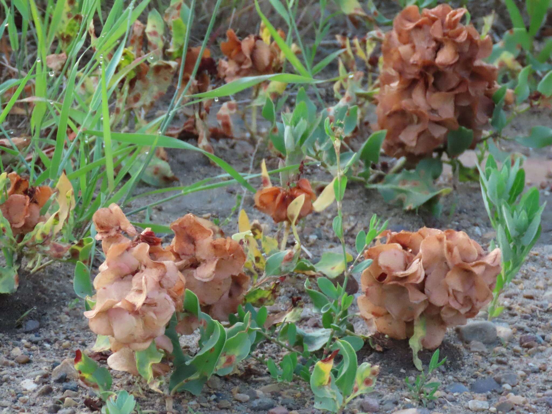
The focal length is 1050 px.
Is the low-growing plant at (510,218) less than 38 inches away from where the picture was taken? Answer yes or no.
yes

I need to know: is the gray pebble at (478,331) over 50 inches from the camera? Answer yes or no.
no

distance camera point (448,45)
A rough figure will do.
32 inches

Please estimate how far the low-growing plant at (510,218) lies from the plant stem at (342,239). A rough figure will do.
5 inches

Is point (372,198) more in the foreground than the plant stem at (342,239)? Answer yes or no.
no

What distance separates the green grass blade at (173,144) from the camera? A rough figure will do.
25 inches

